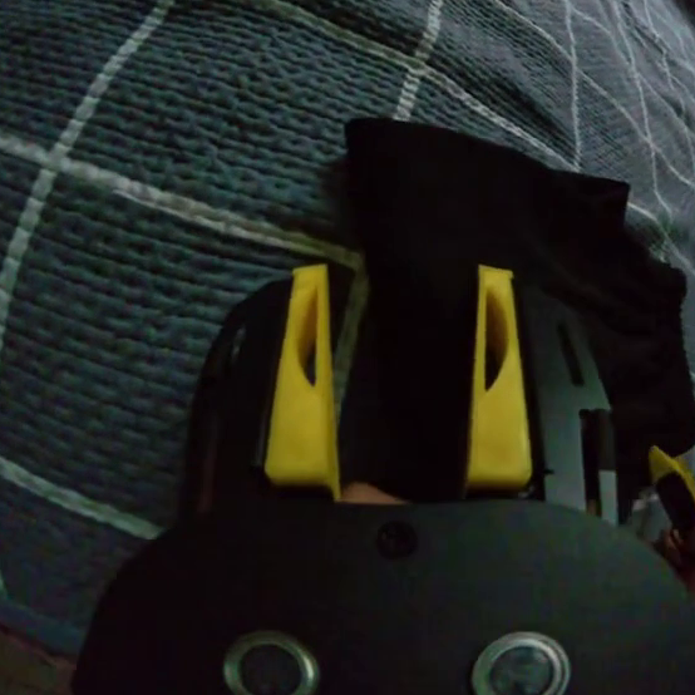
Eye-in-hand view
What's the depth to the spot at [169, 267]? (Unit: millimeters) Answer in JSON.
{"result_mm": 198}
What is the depth value of the spot at [566, 159]? (Unit: millimeters) Answer in JSON.
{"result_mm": 300}
Need the farther of the spot at [354, 237] and the spot at [561, 52] from the camera. Answer in JSON.
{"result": "spot at [561, 52]"}
Find the distance between the spot at [675, 104] and the camera. (Unit: millimeters) Answer in JSON.
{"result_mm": 441}
I want to know how far the spot at [116, 262] is from the camera. (Unit: millimeters) Answer in JSON.
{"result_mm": 188}
From the camera, how far is the spot at [134, 106]? (Unit: millimeters) Answer in JSON.
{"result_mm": 182}
